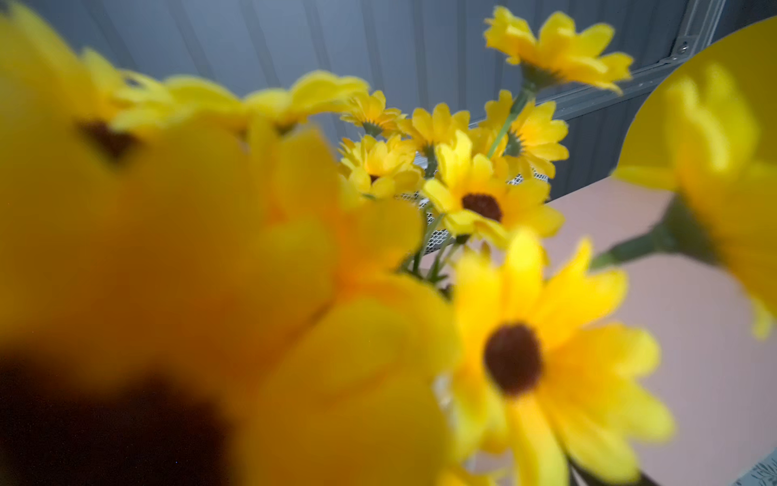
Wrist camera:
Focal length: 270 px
jaw alignment to the sunflower located at <546, 393> (millimeters): 42 right, then 21 up
depth of the sunflower located at <546, 393> (millimeters): 73
